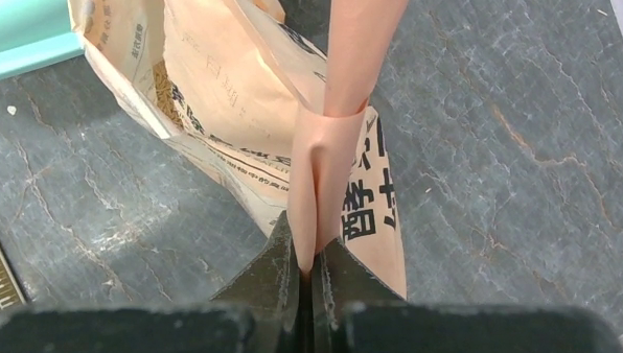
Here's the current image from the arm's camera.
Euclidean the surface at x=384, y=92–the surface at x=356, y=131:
340 millimetres
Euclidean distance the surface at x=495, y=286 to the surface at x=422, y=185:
133 millimetres
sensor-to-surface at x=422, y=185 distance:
428 millimetres
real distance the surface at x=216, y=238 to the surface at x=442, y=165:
221 millimetres
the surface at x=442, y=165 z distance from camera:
430 millimetres
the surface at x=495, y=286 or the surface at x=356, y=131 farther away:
the surface at x=495, y=286
